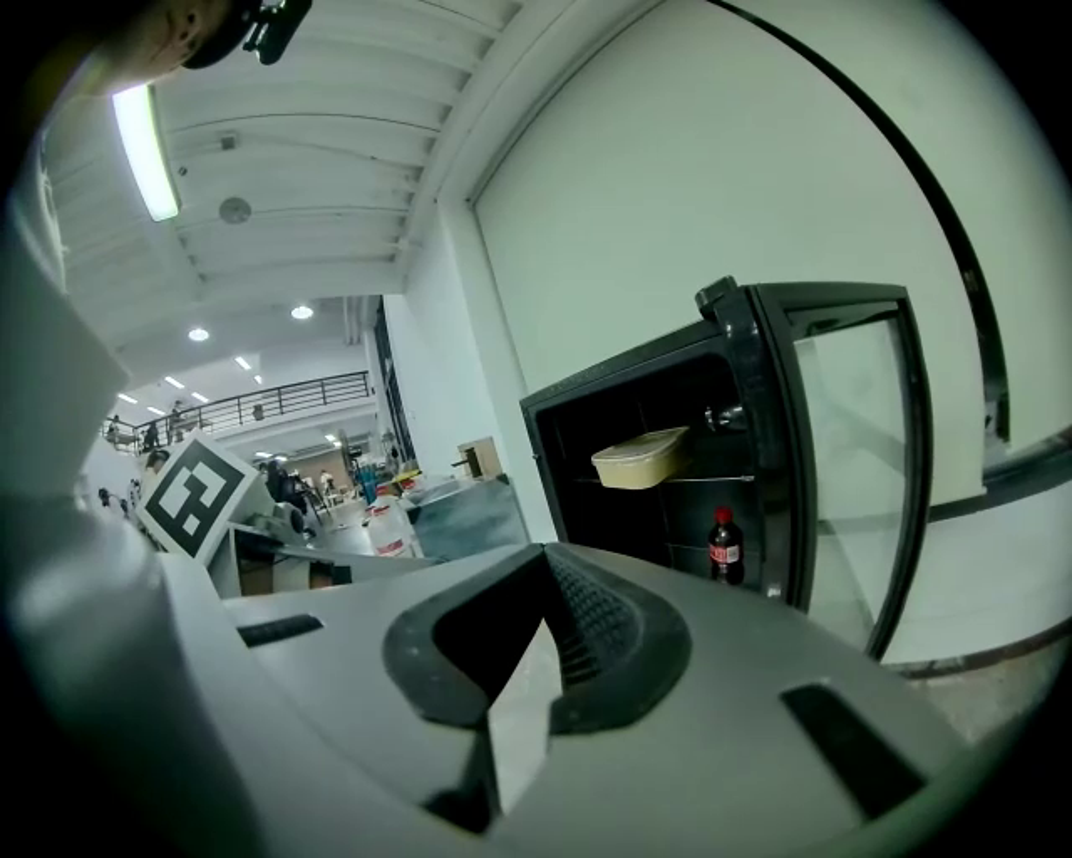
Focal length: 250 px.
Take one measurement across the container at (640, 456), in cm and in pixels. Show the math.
Real size ≈ 13.8 cm
Opposite edges: (600, 479), (689, 445)
Size in the image = √((689 − 600)² + (479 − 445)²) = 95 px
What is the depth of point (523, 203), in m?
1.06
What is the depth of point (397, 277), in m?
2.06
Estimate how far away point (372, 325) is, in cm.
495.7
